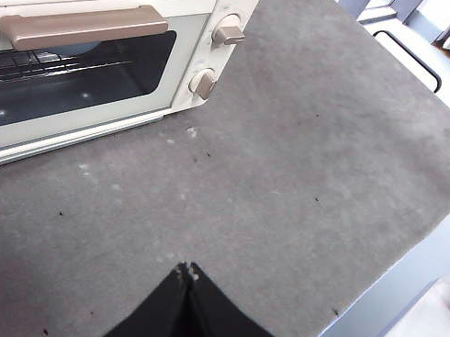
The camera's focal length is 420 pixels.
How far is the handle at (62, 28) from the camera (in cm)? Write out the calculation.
Physical span: about 13.2 cm
Endpoints: (3, 33), (166, 22)
Span in the image = sqrt((166 - 3)^2 + (33 - 22)^2) = 163 px
Depth = focal length * physical span / span in the image = 420 * 13.2 / 163 = 34.0 cm
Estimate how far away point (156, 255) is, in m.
0.447
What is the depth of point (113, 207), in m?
0.463
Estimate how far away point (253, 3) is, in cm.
45.1
